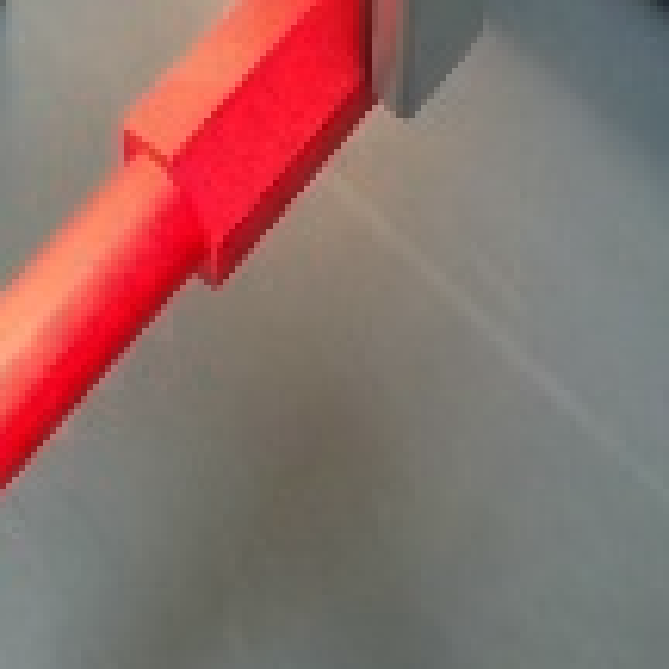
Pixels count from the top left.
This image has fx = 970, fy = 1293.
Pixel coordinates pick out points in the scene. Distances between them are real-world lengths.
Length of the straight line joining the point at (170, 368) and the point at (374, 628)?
6.2 cm
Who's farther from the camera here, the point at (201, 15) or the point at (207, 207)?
The point at (201, 15)
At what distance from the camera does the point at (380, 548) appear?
20.0 cm
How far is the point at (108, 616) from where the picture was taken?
19.4 cm
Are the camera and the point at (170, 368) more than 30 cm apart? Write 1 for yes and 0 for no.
0
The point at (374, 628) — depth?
19.4 cm
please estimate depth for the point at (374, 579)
19.8 cm
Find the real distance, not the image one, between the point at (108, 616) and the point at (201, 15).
12.4 cm
